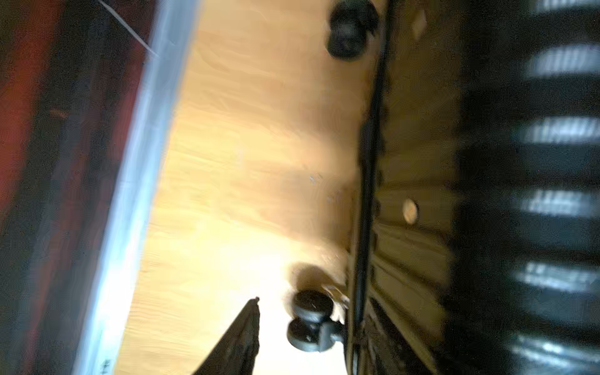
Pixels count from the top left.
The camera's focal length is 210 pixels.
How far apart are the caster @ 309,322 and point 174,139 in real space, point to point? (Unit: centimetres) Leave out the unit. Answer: 26.9
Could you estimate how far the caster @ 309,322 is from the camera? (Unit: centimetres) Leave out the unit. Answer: 23.7
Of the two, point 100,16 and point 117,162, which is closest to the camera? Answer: point 100,16
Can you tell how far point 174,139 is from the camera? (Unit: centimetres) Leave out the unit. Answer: 27.5
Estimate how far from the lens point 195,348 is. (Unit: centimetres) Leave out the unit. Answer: 26.2
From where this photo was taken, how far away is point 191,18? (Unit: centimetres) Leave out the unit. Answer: 28.7
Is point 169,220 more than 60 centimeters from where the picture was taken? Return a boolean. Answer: false
